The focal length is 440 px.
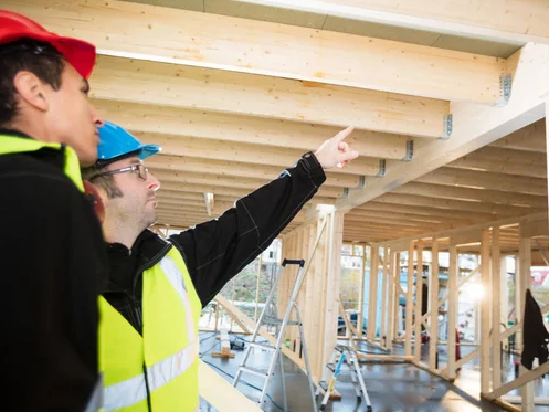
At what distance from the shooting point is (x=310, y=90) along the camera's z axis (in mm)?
3494

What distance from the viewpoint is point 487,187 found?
5.16 meters

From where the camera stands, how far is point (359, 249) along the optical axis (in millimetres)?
17842

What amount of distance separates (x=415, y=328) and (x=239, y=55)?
853 cm

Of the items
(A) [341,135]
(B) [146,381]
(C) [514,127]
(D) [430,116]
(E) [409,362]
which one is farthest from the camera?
(E) [409,362]

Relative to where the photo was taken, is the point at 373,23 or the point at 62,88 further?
the point at 373,23

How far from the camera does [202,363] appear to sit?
8.88 feet

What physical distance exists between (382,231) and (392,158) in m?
6.19

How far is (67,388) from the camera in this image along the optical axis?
427 millimetres

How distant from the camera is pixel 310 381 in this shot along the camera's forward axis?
5.11 m

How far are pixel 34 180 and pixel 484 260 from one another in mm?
7975

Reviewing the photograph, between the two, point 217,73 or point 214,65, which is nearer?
point 214,65

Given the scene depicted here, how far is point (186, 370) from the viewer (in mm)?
1081

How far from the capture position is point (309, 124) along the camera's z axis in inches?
167

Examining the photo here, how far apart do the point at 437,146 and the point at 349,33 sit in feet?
5.13

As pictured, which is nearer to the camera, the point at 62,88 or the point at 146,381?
the point at 62,88

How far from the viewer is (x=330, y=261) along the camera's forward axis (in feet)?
21.8

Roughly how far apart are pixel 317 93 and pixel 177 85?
110 centimetres

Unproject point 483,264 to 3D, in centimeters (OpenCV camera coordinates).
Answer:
(356, 100, 742)

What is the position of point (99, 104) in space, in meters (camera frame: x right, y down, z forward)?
(-1.59, -0.93, 4.02)

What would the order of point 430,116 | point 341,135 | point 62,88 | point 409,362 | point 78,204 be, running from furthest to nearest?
point 409,362 > point 430,116 > point 341,135 > point 62,88 > point 78,204

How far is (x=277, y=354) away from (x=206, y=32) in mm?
3799

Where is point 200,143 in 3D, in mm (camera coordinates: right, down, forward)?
(-814, -695, 4844)
